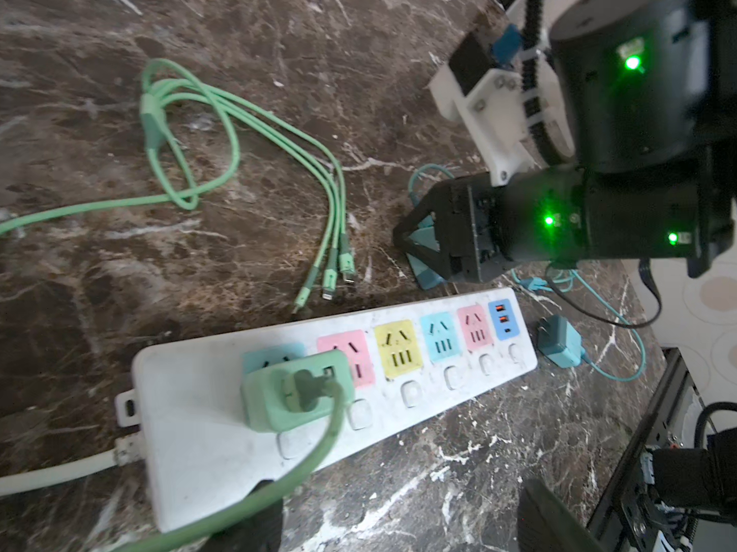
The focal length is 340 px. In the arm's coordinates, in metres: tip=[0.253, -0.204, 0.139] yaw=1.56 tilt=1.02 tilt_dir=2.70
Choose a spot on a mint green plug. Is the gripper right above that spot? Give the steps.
Mint green plug: at (283, 392)
Where the gripper would land: (270, 480)
Error right in the image ≈ -0.018 m (measured parallel to the ground, though from here the point appears right of the landing spot)
Error up in the image ≈ 0.035 m
Image right, in the arm's axes = (cos(yaw), sin(yaw)) = (cos(1.56), sin(1.56)) = (0.011, 1.000)
Image up, in the arm's axes = (-sin(yaw), cos(yaw)) = (-1.000, 0.011)
Move = error right × image right + error up × image up = -0.018 × (0.011, 1.000) + 0.035 × (-1.000, 0.011) = (-0.035, -0.018) m
Target = tip + move = (0.253, -0.204) + (-0.035, -0.018) = (0.218, -0.222) m
Distance to move = √((-0.035)² + (-0.018)²) = 0.039 m
Lined up (within 0.02 m)? 0.039 ≥ 0.02, so no
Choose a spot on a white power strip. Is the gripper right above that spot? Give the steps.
White power strip: at (462, 348)
Where the gripper would land: (270, 480)
Error right in the image ≈ 0.126 m
Error up in the image ≈ 0.086 m
Image right, in the arm's axes = (cos(yaw), sin(yaw)) = (cos(1.56), sin(1.56)) = (0.011, 1.000)
Image up, in the arm's axes = (-sin(yaw), cos(yaw)) = (-1.000, 0.011)
Move = error right × image right + error up × image up = 0.126 × (0.011, 1.000) + 0.086 × (-1.000, 0.011) = (-0.085, 0.127) m
Target = tip + move = (0.253, -0.204) + (-0.085, 0.127) = (0.168, -0.077) m
Distance to move = √((-0.085)² + 0.127²) = 0.153 m
Lined up (within 0.02 m)? 0.153 ≥ 0.02, so no
